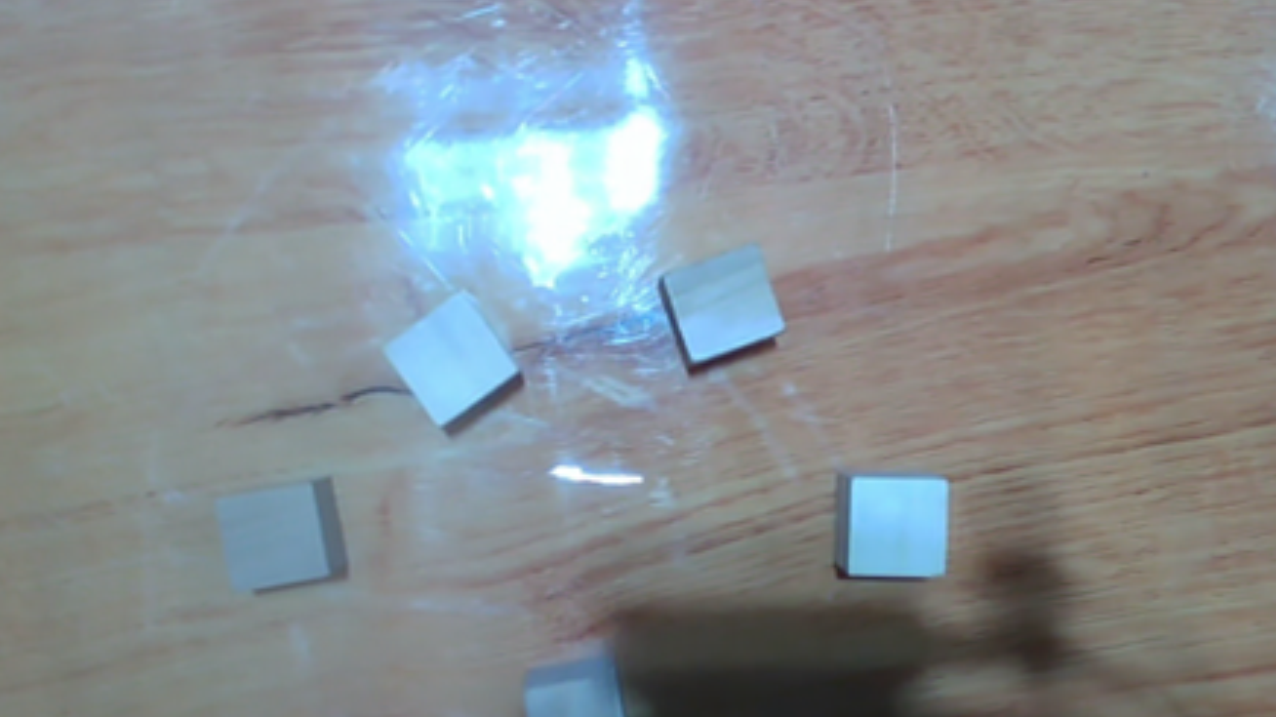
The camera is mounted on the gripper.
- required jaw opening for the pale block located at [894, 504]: 1.3 inches
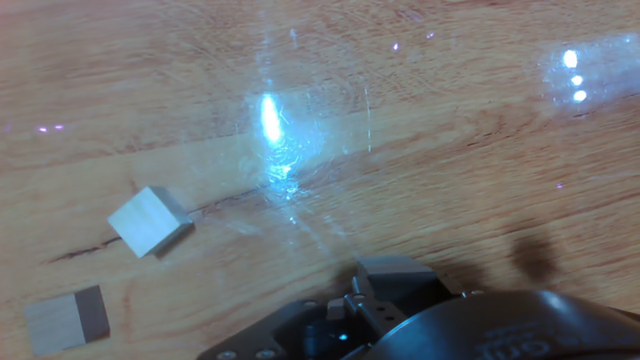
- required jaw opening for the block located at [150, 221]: 1.4 inches
